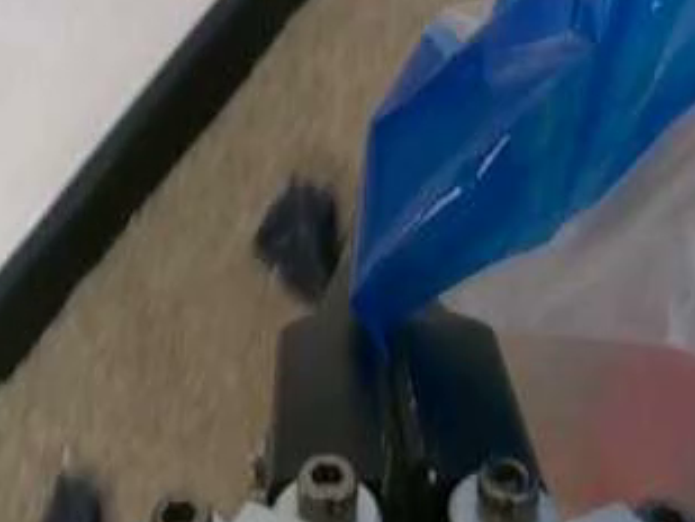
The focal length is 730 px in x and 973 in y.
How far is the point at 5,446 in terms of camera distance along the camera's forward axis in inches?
15.99

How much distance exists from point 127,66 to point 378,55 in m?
0.142

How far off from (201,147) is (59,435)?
148mm

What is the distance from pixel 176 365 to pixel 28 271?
0.088 metres

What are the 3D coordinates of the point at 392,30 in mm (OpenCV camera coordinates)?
(26, -100, 429)

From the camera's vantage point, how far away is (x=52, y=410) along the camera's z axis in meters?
0.407

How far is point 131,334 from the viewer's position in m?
0.411

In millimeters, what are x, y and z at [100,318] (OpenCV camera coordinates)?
(-143, 25, 416)

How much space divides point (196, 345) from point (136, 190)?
76 millimetres

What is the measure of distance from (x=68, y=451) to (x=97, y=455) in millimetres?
18

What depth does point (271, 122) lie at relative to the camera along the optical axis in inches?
16.83

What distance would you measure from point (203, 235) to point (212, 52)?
7.7 cm

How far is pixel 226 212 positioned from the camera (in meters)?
0.419

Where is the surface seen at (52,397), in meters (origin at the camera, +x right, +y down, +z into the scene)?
(-0.169, 0.059, 0.409)

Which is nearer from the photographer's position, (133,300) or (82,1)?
(82,1)

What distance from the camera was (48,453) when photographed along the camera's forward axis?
402 millimetres

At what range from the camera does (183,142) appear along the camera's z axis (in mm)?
422

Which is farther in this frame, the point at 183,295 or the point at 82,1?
the point at 183,295

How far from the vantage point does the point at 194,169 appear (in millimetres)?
428

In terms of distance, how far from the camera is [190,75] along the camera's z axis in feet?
1.306
